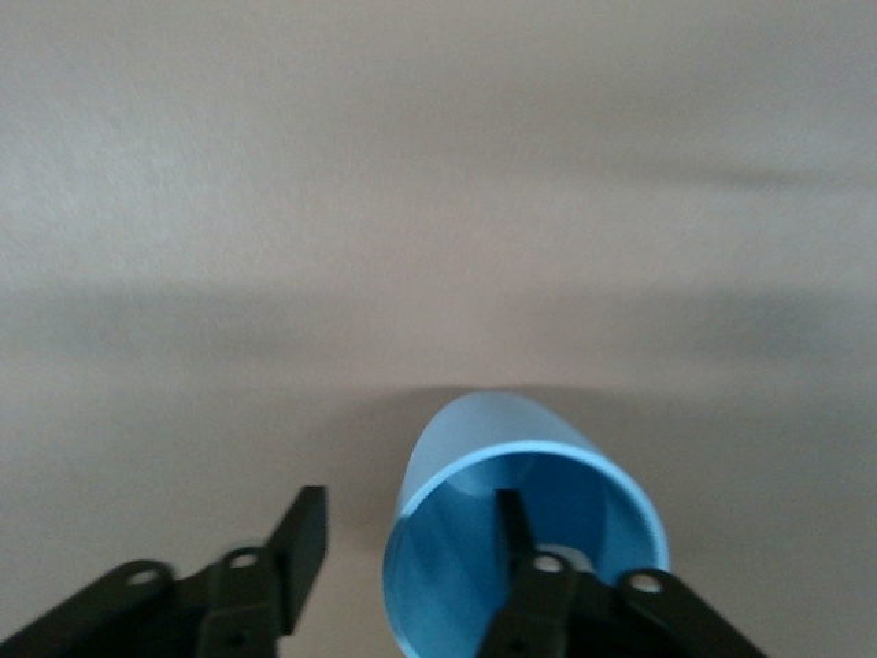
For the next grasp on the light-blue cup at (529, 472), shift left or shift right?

right

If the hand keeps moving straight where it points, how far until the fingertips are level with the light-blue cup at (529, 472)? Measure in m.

0.071 meters

